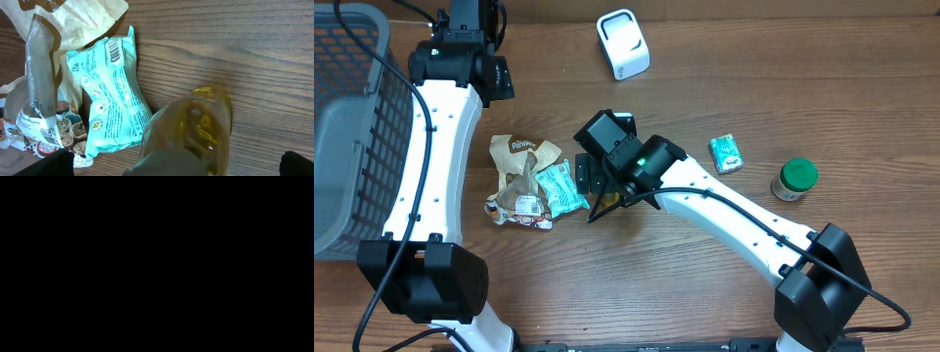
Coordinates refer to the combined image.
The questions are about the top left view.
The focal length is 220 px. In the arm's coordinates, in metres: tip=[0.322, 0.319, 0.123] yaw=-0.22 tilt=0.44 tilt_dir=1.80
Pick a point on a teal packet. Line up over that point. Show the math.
Teal packet: at (107, 93)
Spot straight below the gripper: (208, 112)
Gap right in the image ≈ -0.103 m
Gap up in the image ≈ 0.018 m
Image right, in the arm's axes = (cos(yaw), sin(yaw)) = (cos(-0.22), sin(-0.22)) = (0.976, -0.218)
Image up, in the arm's axes = (-sin(yaw), cos(yaw)) = (0.218, 0.976)
Move = gap right · image right + gap up · image up = -0.103 · (0.976, -0.218) + 0.018 · (0.218, 0.976) = (-0.097, 0.040) m
Target = tip + move = (0.322, 0.319) + (-0.097, 0.040) = (0.225, 0.359) m
Length of the move = √((-0.097)² + 0.040²) = 0.105 m
Already lined up (within 0.02 m)? 0.105 ≥ 0.02, so no
